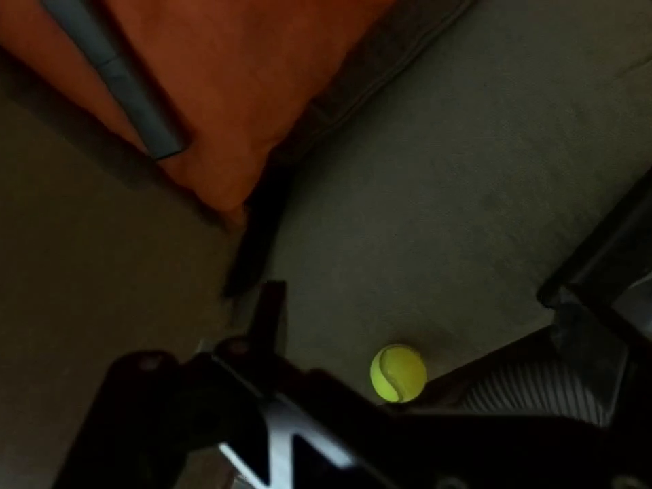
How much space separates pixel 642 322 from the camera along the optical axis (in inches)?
27.44

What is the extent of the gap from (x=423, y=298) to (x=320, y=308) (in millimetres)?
135

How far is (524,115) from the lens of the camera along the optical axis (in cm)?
47.7

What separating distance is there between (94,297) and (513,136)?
0.476 m

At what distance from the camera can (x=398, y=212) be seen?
1.816ft

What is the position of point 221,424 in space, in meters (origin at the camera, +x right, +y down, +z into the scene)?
(-0.024, 0.042, 0.116)

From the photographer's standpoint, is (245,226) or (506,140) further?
(245,226)

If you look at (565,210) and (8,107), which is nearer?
(565,210)

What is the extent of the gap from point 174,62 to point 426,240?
0.318 metres

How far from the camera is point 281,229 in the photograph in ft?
2.279

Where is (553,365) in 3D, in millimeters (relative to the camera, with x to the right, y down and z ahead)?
(393, 209, 861)

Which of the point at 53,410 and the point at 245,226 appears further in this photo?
the point at 245,226

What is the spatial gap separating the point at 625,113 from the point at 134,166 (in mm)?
538

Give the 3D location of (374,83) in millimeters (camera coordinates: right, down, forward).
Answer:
(63, -211, 654)

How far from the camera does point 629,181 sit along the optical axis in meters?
0.443

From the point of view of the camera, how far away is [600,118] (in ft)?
1.458

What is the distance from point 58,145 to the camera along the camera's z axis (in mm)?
582

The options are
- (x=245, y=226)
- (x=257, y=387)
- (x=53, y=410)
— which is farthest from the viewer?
(x=245, y=226)

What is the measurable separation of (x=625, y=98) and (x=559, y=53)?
0.075m

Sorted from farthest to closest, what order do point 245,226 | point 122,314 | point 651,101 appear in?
point 245,226 > point 122,314 > point 651,101

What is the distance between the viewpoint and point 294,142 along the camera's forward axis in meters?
0.712

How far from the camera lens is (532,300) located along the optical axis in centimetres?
52.0

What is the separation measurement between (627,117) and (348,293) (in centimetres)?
33.0
